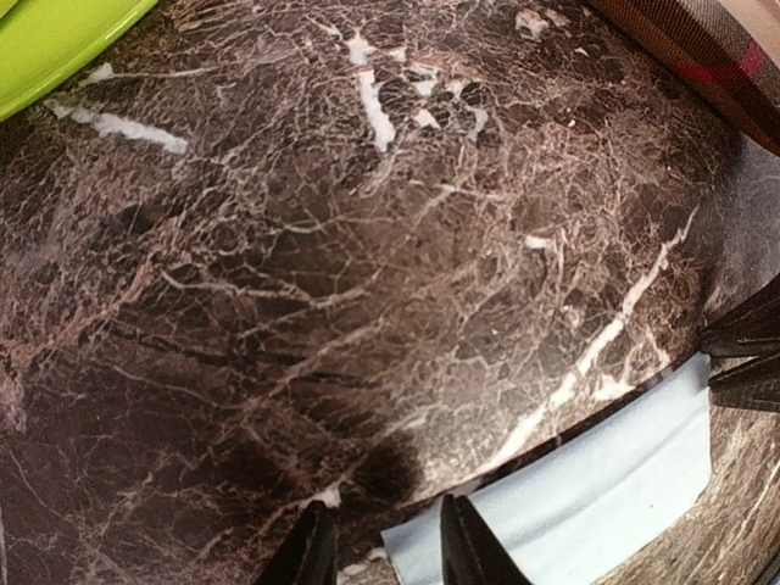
1. The green bowl near 66,33 within 40cm of the fingers' ends? (Y/N)
Y
